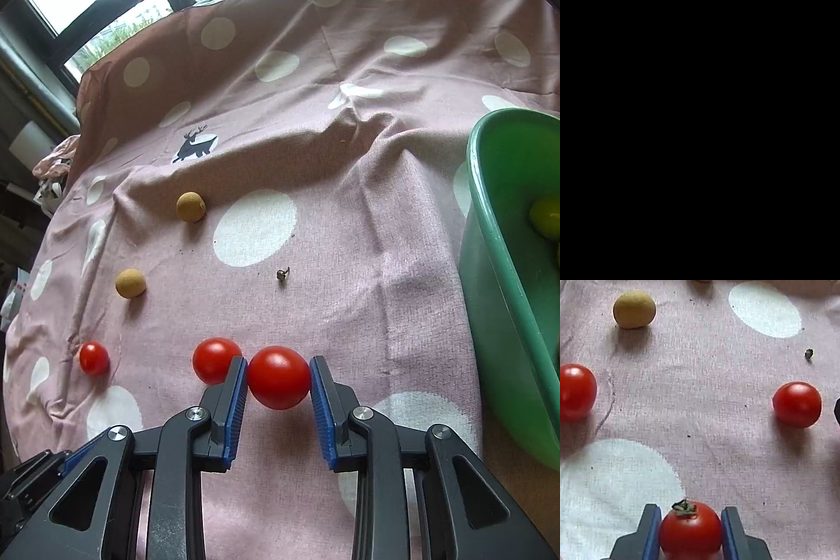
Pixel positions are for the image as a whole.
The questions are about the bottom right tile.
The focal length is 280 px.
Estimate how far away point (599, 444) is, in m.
0.13
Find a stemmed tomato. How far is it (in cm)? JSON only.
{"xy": [690, 534], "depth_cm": 10.4}
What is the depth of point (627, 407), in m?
0.14
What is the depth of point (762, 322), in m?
0.20
